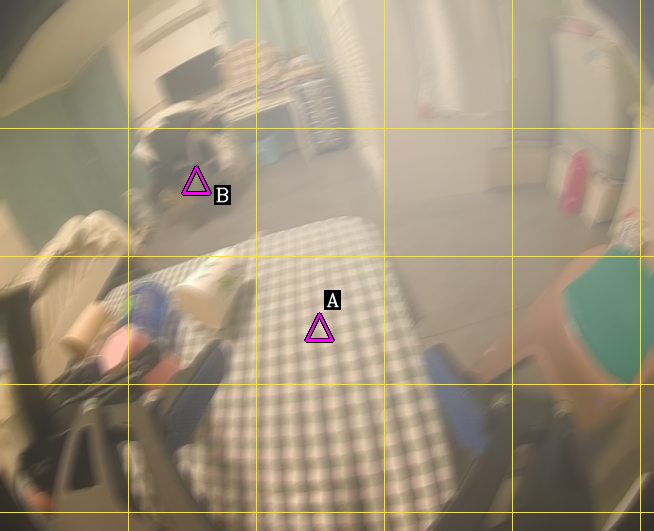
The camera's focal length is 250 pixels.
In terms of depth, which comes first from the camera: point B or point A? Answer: Of point B and point A, the lower depth value goes to point A.
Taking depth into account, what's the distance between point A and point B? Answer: Measured in 3D, the distance from point A to point B is 246.9 cm.
